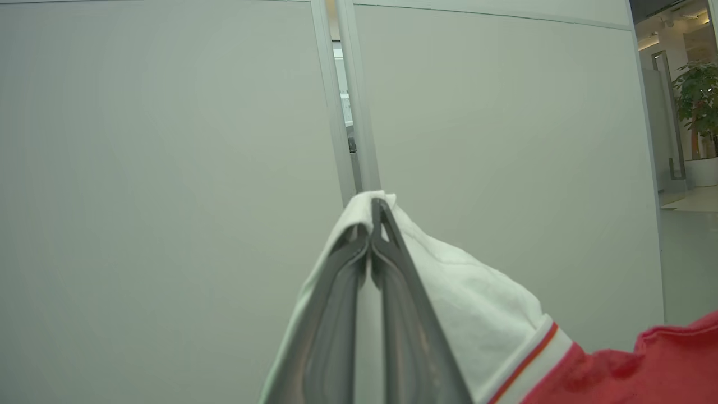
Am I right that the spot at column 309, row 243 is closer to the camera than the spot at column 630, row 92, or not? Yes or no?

yes

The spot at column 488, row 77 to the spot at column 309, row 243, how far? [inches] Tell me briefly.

~23.2 inches

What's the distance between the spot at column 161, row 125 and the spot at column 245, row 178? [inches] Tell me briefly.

Best guess: 6.6 inches.

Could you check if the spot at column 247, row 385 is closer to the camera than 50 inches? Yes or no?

yes

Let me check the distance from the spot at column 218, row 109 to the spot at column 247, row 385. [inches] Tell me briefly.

Just about 19.9 inches.

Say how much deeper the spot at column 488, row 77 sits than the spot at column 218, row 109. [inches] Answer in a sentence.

My estimate is 7.1 inches.

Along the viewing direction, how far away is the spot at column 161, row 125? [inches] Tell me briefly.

About 18.4 inches.

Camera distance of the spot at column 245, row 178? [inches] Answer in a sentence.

I'd estimate 19.7 inches.

